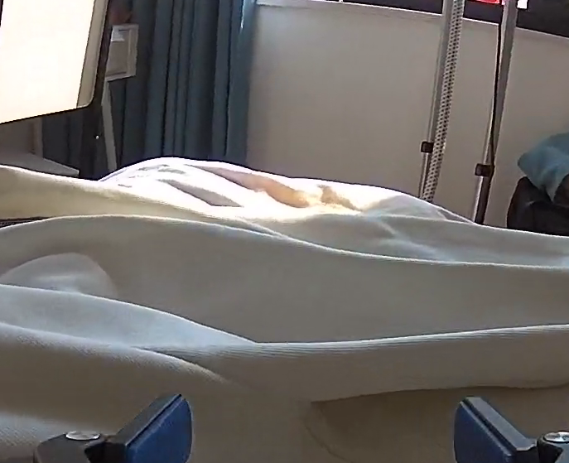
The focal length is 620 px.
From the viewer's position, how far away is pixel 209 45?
67.39 inches

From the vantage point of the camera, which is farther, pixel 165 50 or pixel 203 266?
pixel 165 50

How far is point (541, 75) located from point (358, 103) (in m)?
0.518

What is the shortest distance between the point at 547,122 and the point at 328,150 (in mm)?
626

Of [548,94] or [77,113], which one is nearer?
[77,113]

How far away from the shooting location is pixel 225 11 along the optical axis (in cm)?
166.5

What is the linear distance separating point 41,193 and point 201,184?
16.3 centimetres

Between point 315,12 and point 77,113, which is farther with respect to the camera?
point 315,12

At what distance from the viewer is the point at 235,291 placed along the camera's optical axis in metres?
0.335

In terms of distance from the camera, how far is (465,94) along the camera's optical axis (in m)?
1.611

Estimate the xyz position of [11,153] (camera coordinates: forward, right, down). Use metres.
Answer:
(1.509, -0.717, -0.208)

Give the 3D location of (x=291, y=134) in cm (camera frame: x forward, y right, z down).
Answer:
(180.9, 2.0, -28.4)

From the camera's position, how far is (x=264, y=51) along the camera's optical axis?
176.5 centimetres

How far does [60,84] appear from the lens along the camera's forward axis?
125.8 cm

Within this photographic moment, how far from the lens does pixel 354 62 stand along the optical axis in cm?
168.5

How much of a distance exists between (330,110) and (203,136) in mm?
376

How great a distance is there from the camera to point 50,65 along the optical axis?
1.211 meters

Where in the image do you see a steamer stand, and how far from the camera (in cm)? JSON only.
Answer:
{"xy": [453, 37], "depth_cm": 126.6}

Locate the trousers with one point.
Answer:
(180, 302)
